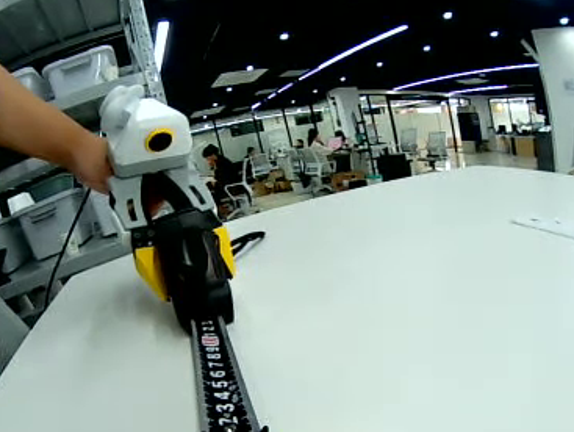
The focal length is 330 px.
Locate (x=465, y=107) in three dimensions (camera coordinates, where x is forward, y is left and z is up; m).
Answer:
(5.809, -3.633, 2.377)

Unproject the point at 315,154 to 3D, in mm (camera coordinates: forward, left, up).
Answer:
(4962, -436, 944)

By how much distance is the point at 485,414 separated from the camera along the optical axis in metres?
0.104

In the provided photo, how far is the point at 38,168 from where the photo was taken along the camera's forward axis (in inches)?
72.63

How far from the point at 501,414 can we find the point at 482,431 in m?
0.014

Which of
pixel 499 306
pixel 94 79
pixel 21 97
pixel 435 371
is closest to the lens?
pixel 435 371

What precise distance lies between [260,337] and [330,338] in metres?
0.047

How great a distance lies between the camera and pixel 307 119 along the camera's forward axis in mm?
5897

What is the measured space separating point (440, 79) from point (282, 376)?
22.642ft

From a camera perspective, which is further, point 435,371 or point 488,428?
point 435,371

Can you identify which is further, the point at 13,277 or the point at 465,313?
the point at 13,277

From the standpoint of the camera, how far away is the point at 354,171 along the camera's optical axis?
15.741 feet

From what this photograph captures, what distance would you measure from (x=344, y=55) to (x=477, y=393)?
19.067ft

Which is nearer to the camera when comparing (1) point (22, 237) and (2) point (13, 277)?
(2) point (13, 277)

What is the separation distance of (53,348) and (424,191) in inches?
25.04

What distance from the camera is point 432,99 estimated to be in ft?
19.334

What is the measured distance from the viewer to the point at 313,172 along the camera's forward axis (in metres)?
5.028

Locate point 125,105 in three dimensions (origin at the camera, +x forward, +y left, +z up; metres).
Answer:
(0.279, 0.146, 0.113)

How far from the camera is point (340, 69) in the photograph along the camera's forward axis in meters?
5.771

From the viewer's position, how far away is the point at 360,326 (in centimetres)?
19.6

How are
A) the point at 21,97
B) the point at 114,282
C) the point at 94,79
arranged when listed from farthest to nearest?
the point at 94,79 > the point at 114,282 > the point at 21,97

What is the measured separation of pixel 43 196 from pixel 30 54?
2.761 feet

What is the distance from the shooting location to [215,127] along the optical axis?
5.591m
